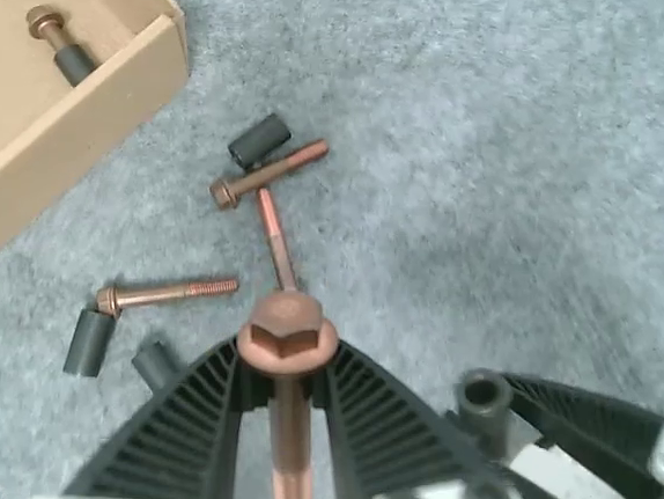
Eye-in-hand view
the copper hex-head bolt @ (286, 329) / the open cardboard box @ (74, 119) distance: 7.4 inches
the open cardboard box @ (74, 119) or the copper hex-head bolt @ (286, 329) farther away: the open cardboard box
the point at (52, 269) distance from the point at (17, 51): 5.1 inches
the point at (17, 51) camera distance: 11.8 inches
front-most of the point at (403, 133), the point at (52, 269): the point at (52, 269)
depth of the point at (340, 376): 4.2 inches
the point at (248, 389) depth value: 4.4 inches
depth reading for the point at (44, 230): 11.4 inches
